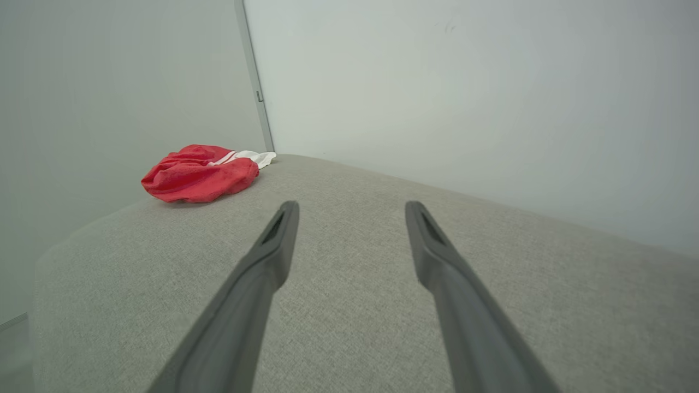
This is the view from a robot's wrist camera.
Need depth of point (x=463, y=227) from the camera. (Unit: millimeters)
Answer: 334
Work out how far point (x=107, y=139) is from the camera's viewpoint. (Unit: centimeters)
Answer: 66.5
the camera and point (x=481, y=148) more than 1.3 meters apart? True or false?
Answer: false
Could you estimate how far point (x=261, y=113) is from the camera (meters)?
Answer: 0.981
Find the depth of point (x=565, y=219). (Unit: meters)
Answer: 0.491
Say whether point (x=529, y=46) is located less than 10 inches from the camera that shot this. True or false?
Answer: false
